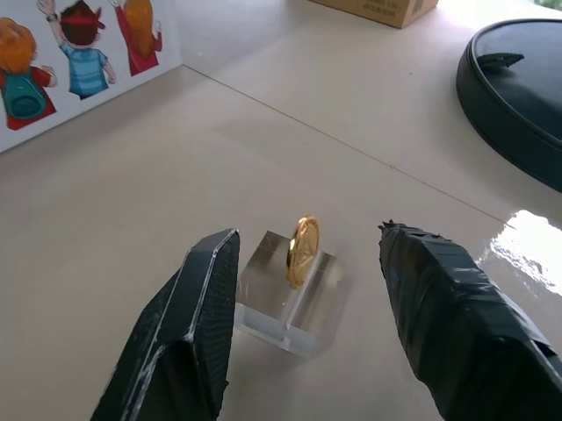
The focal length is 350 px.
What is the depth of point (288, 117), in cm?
20.7
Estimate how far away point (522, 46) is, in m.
0.243
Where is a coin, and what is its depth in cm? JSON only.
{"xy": [303, 250], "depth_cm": 12.5}
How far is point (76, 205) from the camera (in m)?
0.150
